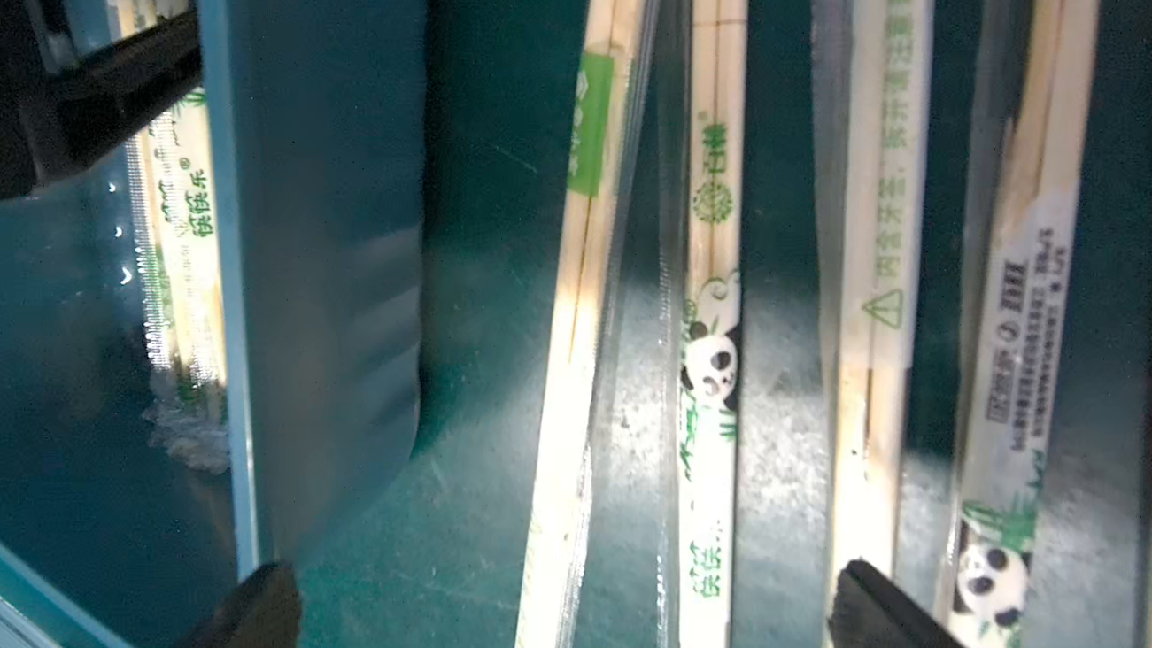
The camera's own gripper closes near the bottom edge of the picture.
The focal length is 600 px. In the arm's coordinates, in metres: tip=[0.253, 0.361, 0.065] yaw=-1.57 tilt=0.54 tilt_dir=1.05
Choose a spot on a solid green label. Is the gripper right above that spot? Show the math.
Solid green label: pixel (596, 65)
Spot straight below the gripper: (660, 463)
Offset right in the image ≈ -0.015 m
Offset up in the image ≈ 0.084 m
Image right, in the arm's axes = (cos(yaw), sin(yaw)) = (cos(-1.57), sin(-1.57)) = (0.001, -1.000)
Image up, in the arm's axes = (-sin(yaw), cos(yaw)) = (1.000, 0.001)
Move = offset right × image right + offset up × image up = -0.015 × (0.001, -1.000) + 0.084 × (1.000, 0.001) = (0.084, 0.015) m
Goal = tip + move = (0.253, 0.361) + (0.084, 0.015) = (0.337, 0.376) m
Distance to move = √(0.084² + 0.015²) = 0.085 m
Lined up (within 0.02 m)? 0.085 ≥ 0.02, so no
